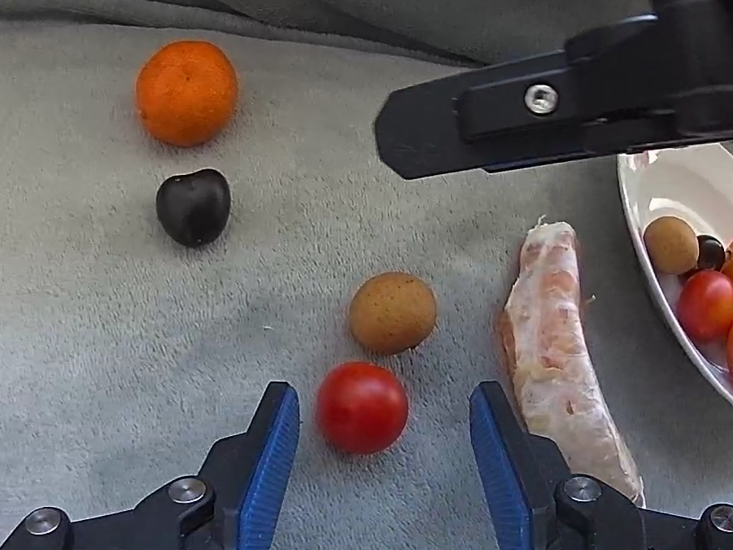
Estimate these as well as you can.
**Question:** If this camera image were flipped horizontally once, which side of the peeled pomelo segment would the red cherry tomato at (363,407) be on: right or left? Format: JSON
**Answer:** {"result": "right"}

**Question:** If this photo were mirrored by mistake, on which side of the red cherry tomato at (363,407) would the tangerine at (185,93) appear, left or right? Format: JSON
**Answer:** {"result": "right"}

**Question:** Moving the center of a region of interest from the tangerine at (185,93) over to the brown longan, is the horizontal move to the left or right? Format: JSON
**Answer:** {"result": "right"}

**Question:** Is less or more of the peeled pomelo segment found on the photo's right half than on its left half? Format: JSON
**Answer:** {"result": "more"}

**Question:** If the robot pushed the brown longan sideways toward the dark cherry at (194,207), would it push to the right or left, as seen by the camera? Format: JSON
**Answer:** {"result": "left"}

